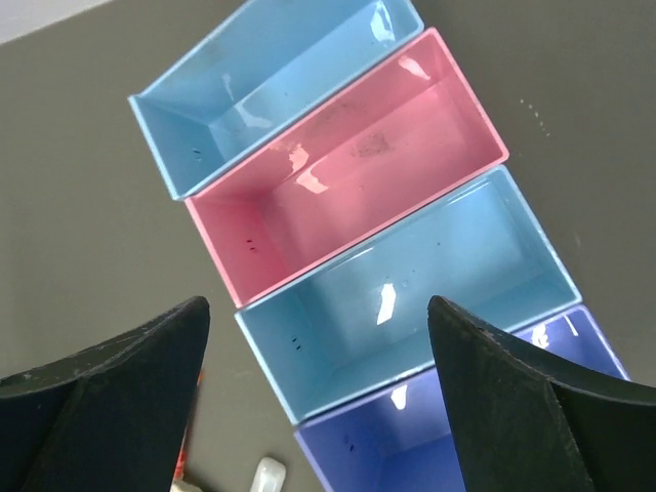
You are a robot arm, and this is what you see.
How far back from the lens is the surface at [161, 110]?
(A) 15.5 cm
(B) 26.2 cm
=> B
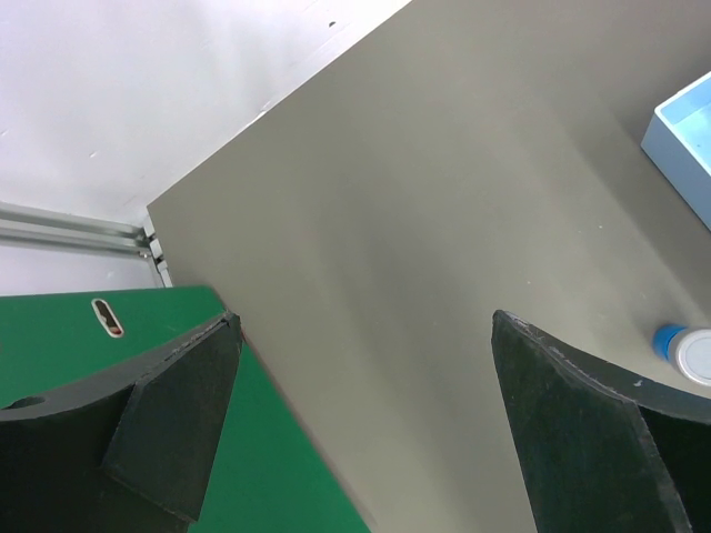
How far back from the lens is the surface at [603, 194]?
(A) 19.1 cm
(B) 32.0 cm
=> B
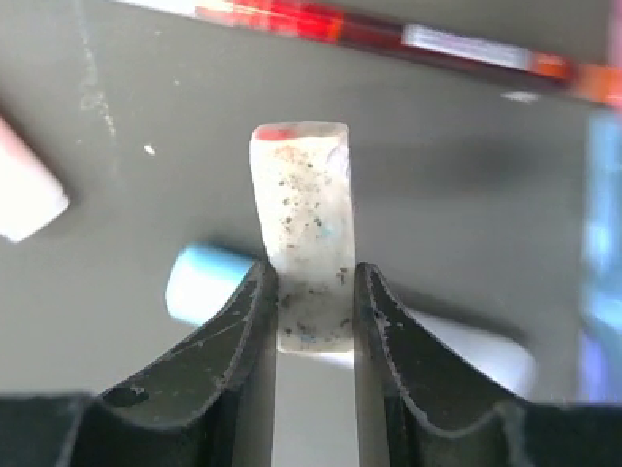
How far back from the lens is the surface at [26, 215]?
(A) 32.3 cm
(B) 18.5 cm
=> B
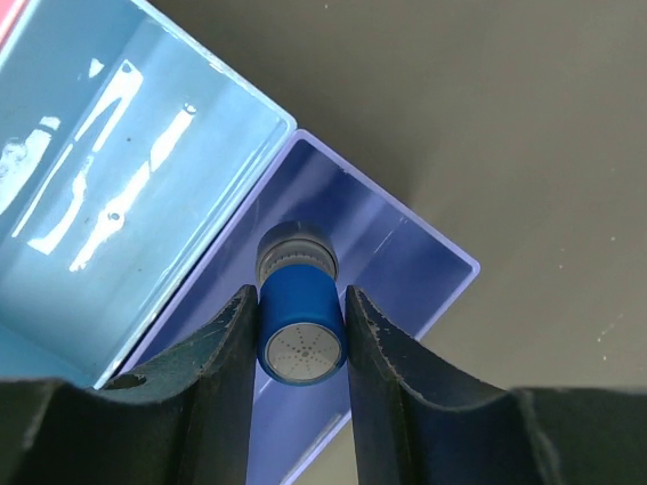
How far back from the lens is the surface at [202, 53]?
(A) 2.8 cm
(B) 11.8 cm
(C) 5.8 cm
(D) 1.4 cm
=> B
